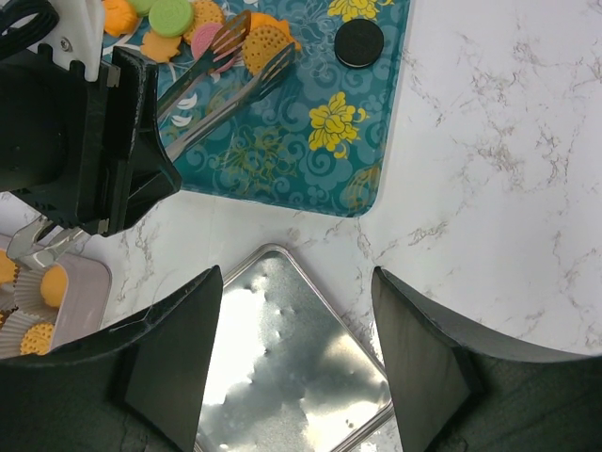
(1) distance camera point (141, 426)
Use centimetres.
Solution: 7.6 cm
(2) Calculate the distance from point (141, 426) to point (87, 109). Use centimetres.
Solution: 14.3 cm
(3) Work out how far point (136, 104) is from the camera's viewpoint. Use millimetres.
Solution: 180 mm
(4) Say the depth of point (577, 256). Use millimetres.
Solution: 317 mm
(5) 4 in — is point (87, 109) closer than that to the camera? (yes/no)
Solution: no
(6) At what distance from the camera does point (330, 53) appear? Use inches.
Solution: 14.0 in
